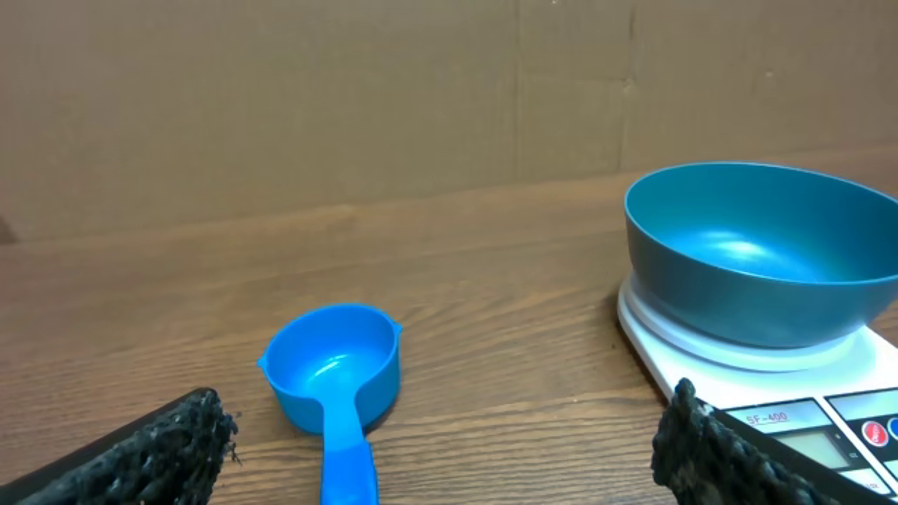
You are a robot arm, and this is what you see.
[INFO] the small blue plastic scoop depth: 336mm
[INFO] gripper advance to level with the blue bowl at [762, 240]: 252mm
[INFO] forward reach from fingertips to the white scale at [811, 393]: 131mm
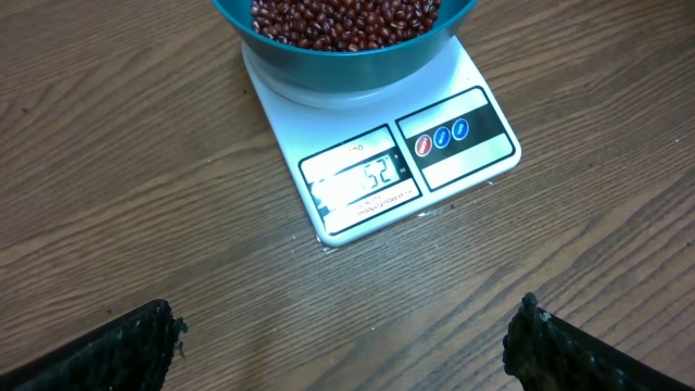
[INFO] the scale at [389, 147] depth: 240mm
